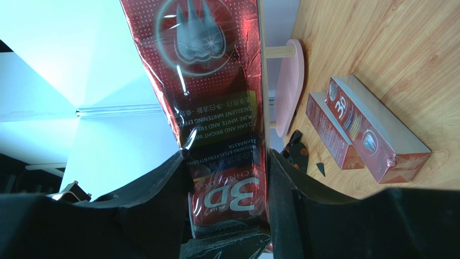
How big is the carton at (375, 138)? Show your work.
Physical span: about 19.3 cm
Opposite edges: (327, 92), (414, 176)
Span in the image = sqrt((414 - 327)^2 + (176 - 92)^2) = 121 px
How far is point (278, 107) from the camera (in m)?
0.881
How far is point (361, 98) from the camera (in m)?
0.342
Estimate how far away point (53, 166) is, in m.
1.997
